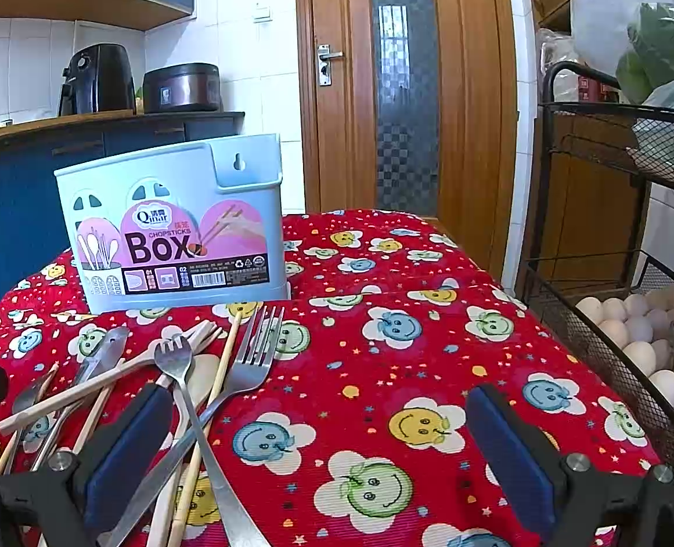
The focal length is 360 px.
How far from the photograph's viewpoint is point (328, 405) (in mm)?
175

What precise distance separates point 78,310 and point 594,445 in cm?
42.3

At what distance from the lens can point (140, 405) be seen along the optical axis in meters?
0.082

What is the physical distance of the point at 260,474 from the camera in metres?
0.133

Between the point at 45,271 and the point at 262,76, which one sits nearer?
the point at 45,271

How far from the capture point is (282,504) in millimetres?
120

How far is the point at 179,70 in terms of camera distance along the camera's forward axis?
3.486 ft

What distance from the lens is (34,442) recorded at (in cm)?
12.8

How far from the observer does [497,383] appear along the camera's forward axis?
0.573ft

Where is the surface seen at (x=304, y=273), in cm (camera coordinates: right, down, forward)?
(-3.2, 0.0, 35.5)

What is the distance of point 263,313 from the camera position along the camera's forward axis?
0.253 metres

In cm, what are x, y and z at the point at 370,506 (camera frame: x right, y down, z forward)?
(1.4, 9.1, 11.8)

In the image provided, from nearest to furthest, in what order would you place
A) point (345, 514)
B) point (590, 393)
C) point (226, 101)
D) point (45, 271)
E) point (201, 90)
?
point (345, 514)
point (590, 393)
point (45, 271)
point (201, 90)
point (226, 101)

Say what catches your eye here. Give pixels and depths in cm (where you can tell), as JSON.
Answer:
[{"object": "black wire rack", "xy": [653, 300]}, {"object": "wooden door", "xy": [404, 57], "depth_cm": 119.3}]

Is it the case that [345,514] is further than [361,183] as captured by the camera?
No

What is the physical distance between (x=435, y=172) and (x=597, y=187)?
2.447 ft

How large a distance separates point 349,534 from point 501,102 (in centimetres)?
146.2

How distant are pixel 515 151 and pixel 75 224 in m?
1.436
